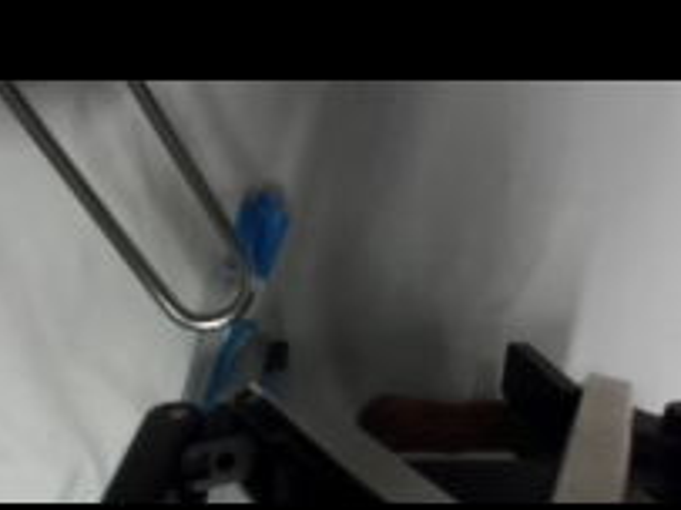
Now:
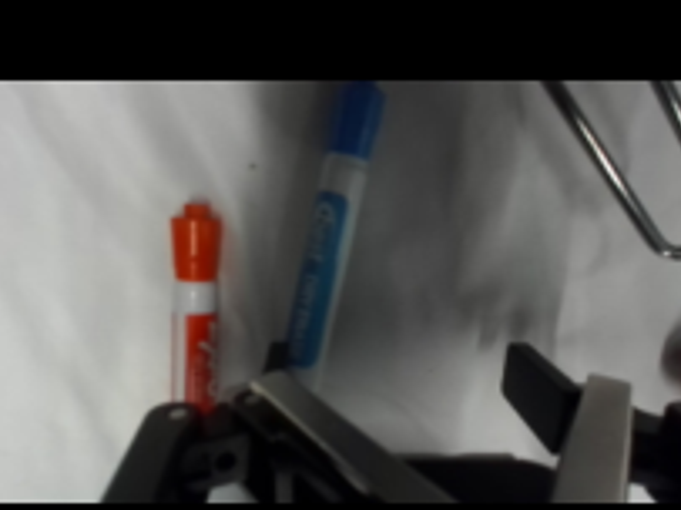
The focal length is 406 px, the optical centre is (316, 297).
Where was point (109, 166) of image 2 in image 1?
out of view
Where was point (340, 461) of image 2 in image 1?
on the gripper
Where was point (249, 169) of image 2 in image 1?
out of view
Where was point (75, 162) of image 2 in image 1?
out of view
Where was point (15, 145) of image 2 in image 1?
out of view
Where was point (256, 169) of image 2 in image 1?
out of view
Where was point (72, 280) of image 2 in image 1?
out of view
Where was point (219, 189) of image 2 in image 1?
out of view
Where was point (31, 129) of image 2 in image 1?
out of view
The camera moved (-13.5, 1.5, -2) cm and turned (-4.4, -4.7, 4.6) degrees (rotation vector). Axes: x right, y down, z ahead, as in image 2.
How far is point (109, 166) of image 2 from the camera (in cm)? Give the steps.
Match in image 1: out of view, so can't triangulate
Depth by eye: about 15.4 cm
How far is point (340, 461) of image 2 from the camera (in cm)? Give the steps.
Match in image 1: it moves with the camera, so can't triangulate
Depth by eye: about 7.9 cm
